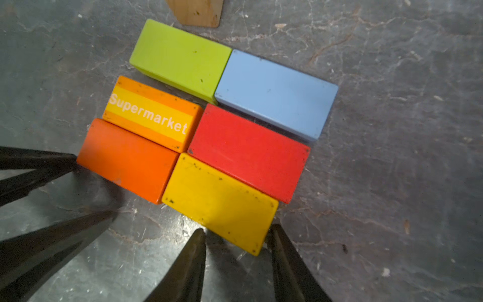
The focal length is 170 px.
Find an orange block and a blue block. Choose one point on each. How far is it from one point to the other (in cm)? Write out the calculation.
Orange block: at (126, 158), depth ≈ 10.1 cm
Blue block: at (279, 95), depth ≈ 9.0 cm
Difference in the image plane ≈ 9.4 cm
Depth difference = 10.1 − 9.0 = 1.1 cm
Total distance = √(difference in the image plane² + depth difference²) = √(9.4² + 1.1²) = 9.5 cm
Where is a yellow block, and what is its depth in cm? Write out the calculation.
Position in the image: (207, 195)
Edge pixels: (170, 178), (268, 229)
Apparent span = √((268 − 170)² + (229 − 178)²) = 110 px
Physical span ≈ 5.8 cm
Depth = focal length × physical span ÷ apparent span = 170 × 5.8 ÷ 110 = 9.0 cm
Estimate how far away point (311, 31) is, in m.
0.106
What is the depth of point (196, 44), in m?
0.099
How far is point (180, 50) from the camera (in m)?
0.101
